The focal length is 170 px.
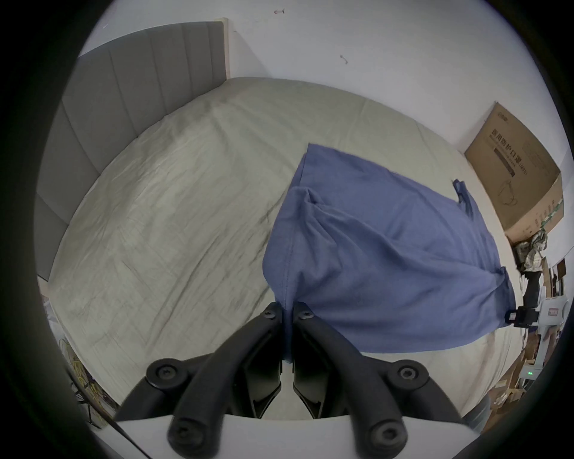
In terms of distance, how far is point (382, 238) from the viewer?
19.7 centimetres

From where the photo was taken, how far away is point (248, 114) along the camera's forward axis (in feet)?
1.194

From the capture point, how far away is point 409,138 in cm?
43.1

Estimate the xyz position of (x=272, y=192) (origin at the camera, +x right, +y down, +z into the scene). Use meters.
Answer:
(-0.022, -0.054, 0.239)

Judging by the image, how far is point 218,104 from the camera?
1.340 feet

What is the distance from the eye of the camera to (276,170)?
262 mm

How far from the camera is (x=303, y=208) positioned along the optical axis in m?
0.217

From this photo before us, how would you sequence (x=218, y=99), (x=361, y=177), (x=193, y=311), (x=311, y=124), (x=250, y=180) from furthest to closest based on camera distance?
(x=218, y=99)
(x=311, y=124)
(x=361, y=177)
(x=250, y=180)
(x=193, y=311)

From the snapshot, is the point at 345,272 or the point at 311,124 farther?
the point at 311,124

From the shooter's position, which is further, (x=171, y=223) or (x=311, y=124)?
(x=311, y=124)

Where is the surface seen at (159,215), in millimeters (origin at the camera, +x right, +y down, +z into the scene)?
(-190, -21, 205)

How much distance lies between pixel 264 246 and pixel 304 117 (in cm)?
36.6

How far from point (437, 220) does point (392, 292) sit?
0.670 ft

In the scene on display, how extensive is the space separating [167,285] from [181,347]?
0.245 ft

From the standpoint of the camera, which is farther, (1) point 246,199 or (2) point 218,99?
(2) point 218,99

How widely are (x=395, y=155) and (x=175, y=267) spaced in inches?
19.46

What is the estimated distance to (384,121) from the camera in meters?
0.464

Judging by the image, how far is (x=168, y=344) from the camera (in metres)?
0.129

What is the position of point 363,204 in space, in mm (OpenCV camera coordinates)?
(118, -40, 244)

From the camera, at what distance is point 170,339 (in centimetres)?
13.3

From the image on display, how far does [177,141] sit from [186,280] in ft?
1.037

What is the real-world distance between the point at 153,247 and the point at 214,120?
341 millimetres

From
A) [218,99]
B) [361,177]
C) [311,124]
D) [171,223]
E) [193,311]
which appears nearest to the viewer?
[193,311]
